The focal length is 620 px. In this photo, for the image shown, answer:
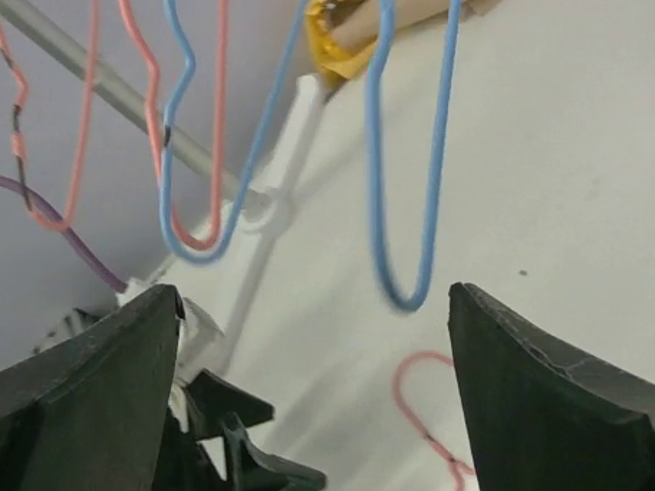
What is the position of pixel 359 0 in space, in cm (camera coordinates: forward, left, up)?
(70.7, -3.7, 28.3)

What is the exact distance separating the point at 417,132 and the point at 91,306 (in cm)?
48.7

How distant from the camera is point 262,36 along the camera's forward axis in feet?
2.41

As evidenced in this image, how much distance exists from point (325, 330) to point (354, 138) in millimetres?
224

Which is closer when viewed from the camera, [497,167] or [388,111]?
[497,167]

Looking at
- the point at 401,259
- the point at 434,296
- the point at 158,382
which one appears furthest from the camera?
the point at 401,259

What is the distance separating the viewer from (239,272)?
0.66 m

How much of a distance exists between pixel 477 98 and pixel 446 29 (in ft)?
0.39

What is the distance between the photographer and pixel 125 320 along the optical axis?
11.4cm

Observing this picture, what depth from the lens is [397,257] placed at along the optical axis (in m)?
0.59

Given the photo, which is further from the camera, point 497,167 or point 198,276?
point 198,276

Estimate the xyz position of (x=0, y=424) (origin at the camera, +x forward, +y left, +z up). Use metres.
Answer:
(0.068, 0.036, -0.020)

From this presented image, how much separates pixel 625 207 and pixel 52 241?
0.62 m

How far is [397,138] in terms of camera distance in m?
0.66

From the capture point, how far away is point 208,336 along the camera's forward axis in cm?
38.3

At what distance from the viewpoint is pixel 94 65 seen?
19.56 inches

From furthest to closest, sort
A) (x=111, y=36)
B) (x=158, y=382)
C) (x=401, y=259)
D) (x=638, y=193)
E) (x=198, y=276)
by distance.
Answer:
(x=198, y=276)
(x=111, y=36)
(x=401, y=259)
(x=638, y=193)
(x=158, y=382)

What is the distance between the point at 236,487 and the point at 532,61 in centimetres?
47.5

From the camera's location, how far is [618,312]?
46.4 centimetres

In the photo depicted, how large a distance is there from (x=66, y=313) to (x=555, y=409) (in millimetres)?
818

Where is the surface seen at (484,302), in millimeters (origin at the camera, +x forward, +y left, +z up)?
(126, -32, -11)

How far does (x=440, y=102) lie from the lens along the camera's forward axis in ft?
2.07

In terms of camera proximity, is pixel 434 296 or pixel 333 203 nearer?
pixel 434 296
